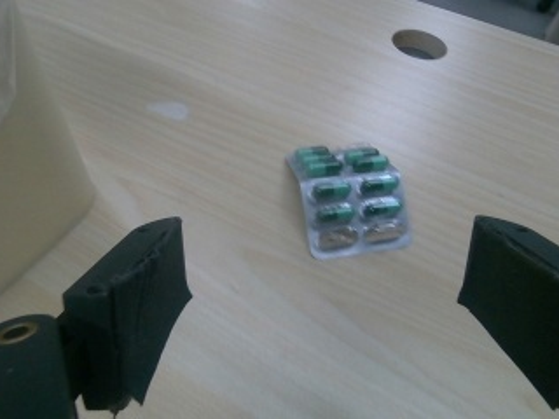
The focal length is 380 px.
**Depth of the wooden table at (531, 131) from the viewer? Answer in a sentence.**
Judging by eye, the wooden table at (531, 131) is 276 millimeters from the camera.

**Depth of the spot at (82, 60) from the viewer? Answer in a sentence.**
Judging by eye, the spot at (82, 60) is 283 millimeters from the camera.

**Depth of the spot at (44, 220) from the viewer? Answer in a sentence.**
Judging by eye, the spot at (44, 220) is 179 millimeters from the camera.

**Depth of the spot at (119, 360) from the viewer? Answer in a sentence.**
Judging by eye, the spot at (119, 360) is 68 millimeters from the camera.

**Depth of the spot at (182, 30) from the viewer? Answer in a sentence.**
Judging by eye, the spot at (182, 30) is 316 millimeters from the camera.

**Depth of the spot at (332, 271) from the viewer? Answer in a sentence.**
Judging by eye, the spot at (332, 271) is 196 millimeters from the camera.

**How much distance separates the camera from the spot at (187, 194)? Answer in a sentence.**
The spot at (187, 194) is at a depth of 218 millimeters.

